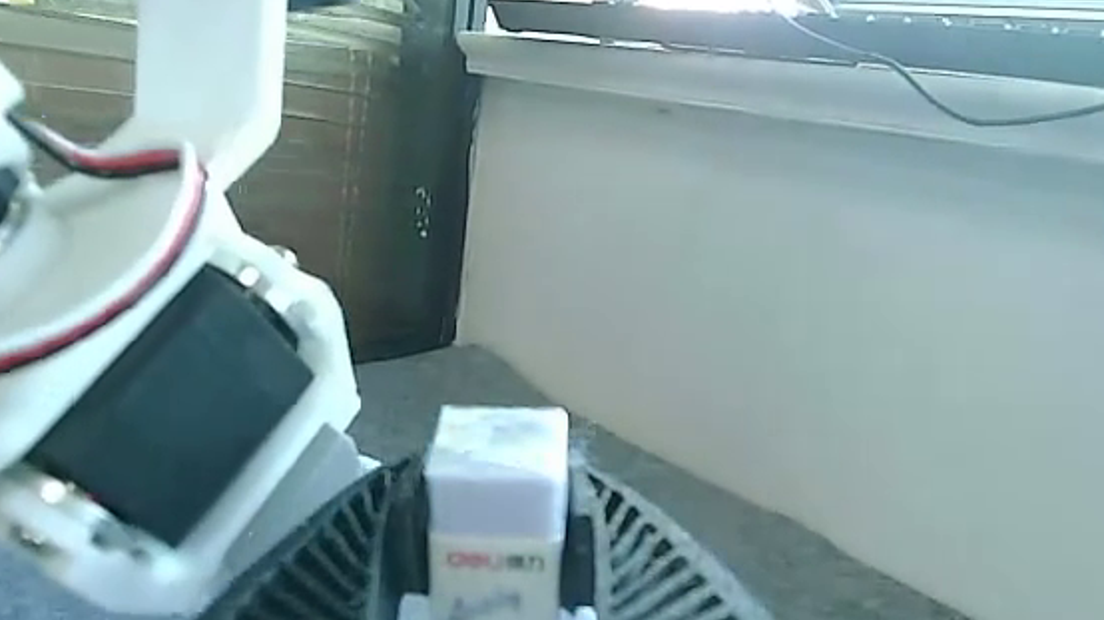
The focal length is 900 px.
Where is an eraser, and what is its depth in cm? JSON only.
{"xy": [491, 607], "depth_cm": 11.9}
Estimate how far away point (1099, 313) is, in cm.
41.9
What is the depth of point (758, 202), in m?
0.55
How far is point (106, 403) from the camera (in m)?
0.11
